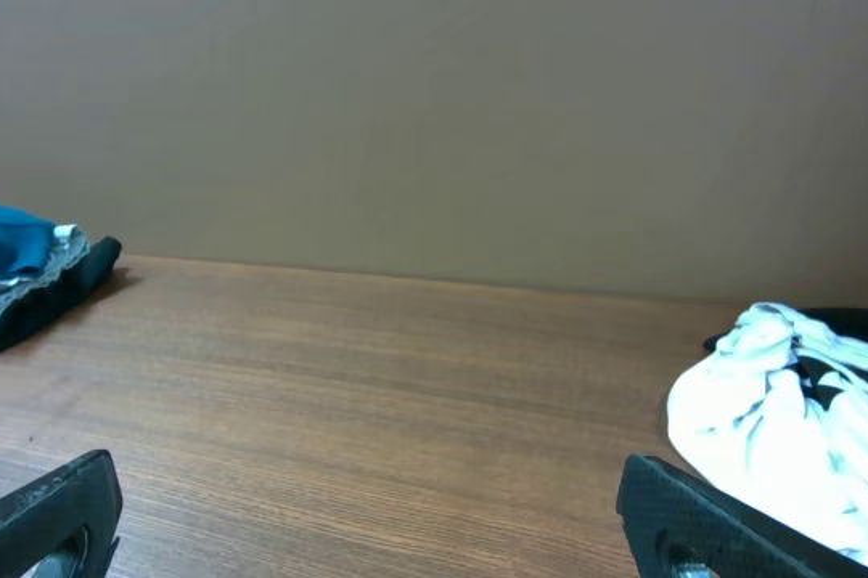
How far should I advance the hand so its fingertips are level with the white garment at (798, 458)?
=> 0.194 meters
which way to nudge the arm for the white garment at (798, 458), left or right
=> right
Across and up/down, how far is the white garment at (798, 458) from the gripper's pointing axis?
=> 0.275 meters right and 0.173 meters down
